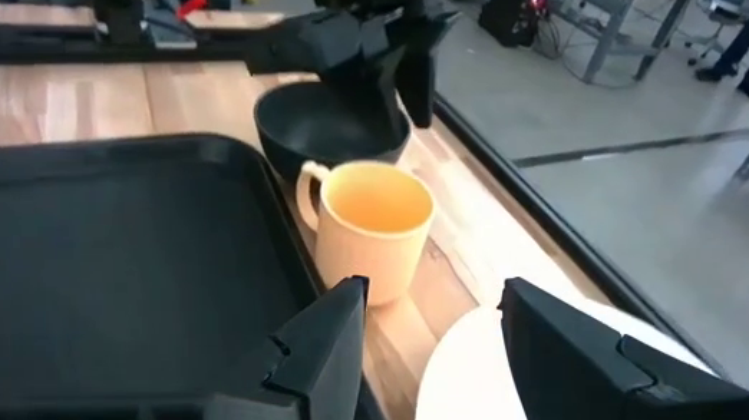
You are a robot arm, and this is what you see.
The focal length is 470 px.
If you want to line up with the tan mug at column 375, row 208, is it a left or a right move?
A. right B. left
B
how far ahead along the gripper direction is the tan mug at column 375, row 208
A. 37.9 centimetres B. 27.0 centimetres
B
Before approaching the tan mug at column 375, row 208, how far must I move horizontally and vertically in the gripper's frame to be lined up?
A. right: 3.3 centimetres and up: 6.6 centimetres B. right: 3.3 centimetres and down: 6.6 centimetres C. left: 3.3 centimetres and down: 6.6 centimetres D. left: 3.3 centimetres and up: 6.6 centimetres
C
